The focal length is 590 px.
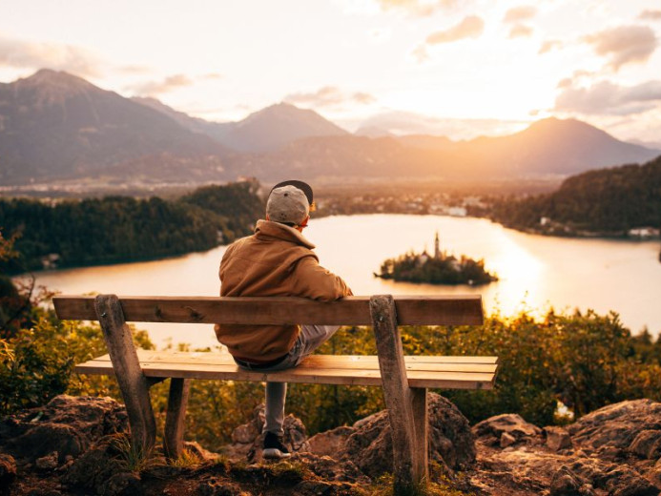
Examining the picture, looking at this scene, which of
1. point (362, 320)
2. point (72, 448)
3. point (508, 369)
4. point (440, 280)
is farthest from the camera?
point (440, 280)

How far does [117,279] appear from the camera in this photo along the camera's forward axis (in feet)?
246

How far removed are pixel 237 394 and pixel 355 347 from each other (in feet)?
8.12

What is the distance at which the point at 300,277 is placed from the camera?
3632 millimetres

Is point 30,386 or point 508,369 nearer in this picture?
point 30,386

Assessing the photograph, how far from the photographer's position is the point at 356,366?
4.00 m

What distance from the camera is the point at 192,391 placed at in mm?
13217

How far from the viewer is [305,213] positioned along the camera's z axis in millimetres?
4030

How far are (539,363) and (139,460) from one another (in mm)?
7046

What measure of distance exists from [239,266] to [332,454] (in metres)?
1.97

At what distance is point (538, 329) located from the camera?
10341 millimetres

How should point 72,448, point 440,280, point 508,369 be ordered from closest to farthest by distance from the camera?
point 72,448
point 508,369
point 440,280

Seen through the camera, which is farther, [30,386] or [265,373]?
[30,386]

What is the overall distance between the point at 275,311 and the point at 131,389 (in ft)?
4.53

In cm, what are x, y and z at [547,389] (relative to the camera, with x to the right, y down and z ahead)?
(313, 205, 862)

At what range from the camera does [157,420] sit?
890 cm

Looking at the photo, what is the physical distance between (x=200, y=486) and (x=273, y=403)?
33.6 inches

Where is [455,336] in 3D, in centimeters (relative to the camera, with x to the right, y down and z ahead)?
(200, 141, 951)

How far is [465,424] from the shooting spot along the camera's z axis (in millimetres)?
4819

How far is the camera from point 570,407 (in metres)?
9.45

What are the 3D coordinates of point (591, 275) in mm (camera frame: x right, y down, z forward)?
(34417, 3589, 78508)

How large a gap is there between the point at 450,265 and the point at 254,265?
69562mm

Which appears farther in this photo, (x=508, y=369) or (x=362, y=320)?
(x=508, y=369)
